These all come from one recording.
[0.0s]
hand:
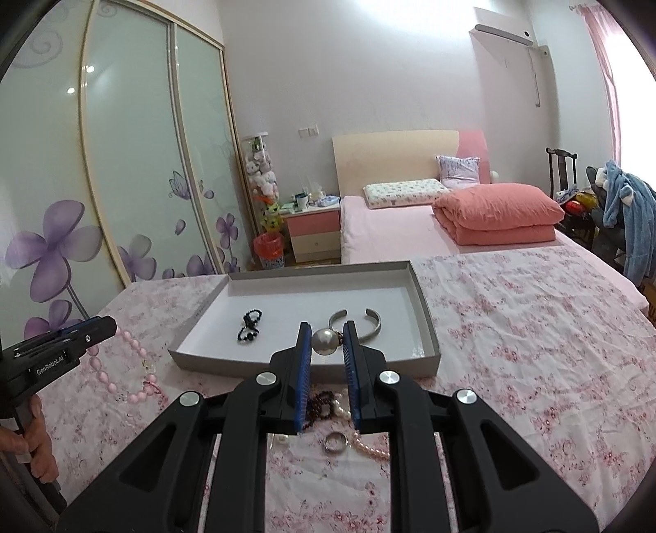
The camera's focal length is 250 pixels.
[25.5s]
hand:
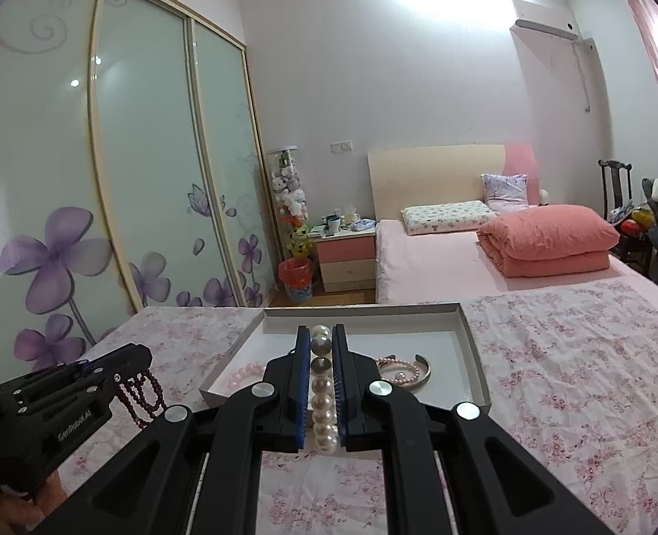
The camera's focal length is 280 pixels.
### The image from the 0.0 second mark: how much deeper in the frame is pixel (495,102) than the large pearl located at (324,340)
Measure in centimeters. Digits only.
158.6

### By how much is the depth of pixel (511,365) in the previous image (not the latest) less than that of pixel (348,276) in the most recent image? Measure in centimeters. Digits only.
197.4

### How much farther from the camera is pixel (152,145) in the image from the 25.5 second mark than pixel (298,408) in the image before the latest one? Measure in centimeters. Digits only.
101.9

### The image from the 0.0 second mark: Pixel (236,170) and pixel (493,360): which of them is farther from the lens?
pixel (236,170)

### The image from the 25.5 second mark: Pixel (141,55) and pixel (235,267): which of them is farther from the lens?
pixel (235,267)

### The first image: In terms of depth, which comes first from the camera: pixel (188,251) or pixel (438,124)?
pixel (188,251)

